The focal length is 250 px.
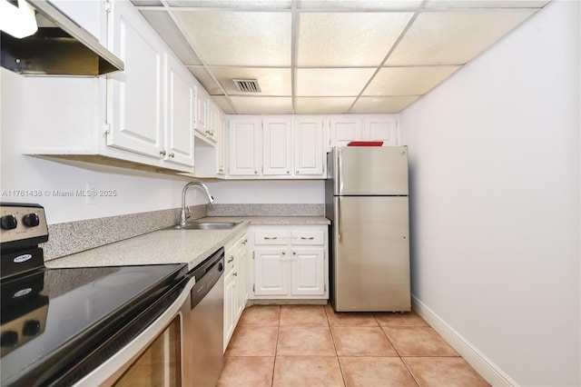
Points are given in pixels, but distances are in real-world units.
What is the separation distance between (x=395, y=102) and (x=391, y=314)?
221 cm

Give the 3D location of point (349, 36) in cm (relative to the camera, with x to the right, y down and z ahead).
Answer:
(37, -97, 154)

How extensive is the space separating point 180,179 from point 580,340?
2.91 meters

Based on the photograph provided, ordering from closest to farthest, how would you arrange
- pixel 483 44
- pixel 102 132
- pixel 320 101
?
pixel 102 132, pixel 483 44, pixel 320 101

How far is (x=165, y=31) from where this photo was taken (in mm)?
1488

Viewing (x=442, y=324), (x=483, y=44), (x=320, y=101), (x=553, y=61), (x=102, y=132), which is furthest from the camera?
(x=320, y=101)

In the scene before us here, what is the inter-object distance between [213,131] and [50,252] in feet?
5.38

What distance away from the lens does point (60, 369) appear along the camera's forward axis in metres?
0.49

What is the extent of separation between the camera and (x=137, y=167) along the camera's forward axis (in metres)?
1.65

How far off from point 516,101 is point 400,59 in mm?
768

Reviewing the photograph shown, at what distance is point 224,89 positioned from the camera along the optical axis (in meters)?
2.30

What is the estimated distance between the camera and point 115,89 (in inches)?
43.3

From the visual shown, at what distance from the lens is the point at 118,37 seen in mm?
1139

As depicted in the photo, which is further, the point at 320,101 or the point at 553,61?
the point at 320,101

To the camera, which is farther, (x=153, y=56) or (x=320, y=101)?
(x=320, y=101)

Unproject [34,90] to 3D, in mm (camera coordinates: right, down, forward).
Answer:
(-1052, -423, 1016)

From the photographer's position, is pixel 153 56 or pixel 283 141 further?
pixel 283 141

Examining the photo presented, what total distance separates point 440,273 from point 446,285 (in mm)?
106

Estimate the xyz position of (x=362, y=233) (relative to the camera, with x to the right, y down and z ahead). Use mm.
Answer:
(721, 404, 2475)

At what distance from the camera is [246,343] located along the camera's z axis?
6.65 feet

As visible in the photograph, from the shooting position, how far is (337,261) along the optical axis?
8.16 feet

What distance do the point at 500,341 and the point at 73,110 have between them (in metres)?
2.62

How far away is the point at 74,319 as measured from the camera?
61cm
